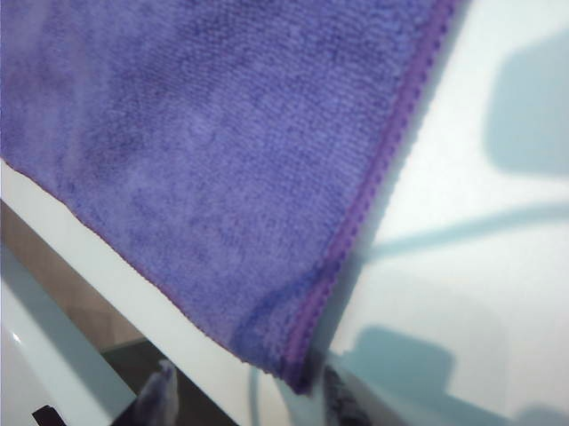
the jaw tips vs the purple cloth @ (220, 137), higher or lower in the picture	lower
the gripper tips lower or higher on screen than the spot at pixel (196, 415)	higher
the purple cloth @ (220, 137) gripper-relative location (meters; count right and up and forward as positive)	-0.014, 0.036, 0.058
